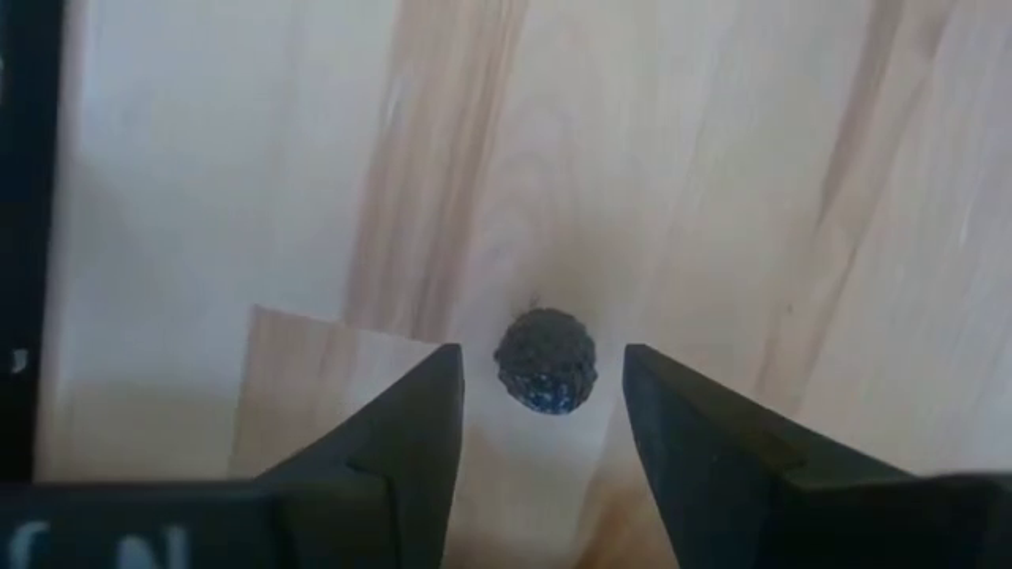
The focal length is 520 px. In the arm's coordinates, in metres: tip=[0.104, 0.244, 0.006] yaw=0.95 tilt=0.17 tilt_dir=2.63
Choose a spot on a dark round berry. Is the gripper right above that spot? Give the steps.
Dark round berry: pixel (547, 362)
Spot straight below the gripper: (554, 367)
Gap right in the image ≈ -0.001 m
Gap up in the image ≈ 0.001 m
Image right, in the arm's axes = (cos(yaw), sin(yaw)) = (cos(0.95), sin(0.95)) = (0.582, 0.813)
Image up, in the arm's axes = (-sin(yaw), cos(yaw)) = (-0.813, 0.582)
Move = gap right × image right + gap up × image up = -0.001 × (0.582, 0.813) + 0.001 × (-0.813, 0.582) = (-0.001, 0.000) m
Target = tip + move = (0.104, 0.244) + (-0.001, 0.000) = (0.103, 0.244) m
Distance to move = √((-0.001)² + 0.000²) = 0.001 m
Lined up (within 0.02 m)? 0.001 < 0.02, so yes
